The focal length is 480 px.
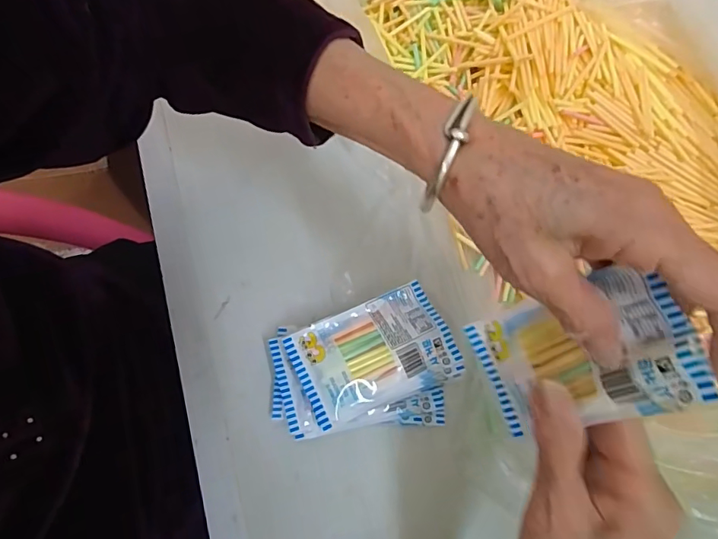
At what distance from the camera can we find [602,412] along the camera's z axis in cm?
22.3

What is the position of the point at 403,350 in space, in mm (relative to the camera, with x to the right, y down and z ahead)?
(29, 54, 323)

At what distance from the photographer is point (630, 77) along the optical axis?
39.8 centimetres

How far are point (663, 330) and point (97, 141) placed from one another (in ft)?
1.030

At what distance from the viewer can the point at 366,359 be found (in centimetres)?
32.1

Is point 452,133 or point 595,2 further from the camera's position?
point 595,2

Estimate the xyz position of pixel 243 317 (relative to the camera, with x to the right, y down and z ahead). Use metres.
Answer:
(-0.089, 0.036, 0.365)

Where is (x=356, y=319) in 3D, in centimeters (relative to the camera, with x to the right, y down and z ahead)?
(-0.2, 3.4, 33.1)

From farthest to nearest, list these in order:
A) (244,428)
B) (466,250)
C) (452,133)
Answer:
(466,250) > (244,428) > (452,133)

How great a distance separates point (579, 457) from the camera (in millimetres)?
212

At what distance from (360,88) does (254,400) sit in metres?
0.230

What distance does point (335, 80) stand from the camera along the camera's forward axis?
0.219 m

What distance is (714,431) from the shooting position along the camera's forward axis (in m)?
0.301

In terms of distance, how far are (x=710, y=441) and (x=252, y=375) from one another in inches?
11.44

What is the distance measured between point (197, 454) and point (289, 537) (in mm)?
83

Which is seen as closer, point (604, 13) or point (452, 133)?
point (452, 133)

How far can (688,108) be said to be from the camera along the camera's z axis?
40.1cm

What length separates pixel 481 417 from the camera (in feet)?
1.144

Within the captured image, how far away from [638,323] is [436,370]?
0.140 meters

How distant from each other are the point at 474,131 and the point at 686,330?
115 mm

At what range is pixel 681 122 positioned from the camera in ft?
1.297

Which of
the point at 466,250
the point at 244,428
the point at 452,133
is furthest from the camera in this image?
the point at 466,250

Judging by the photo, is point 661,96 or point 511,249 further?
point 661,96
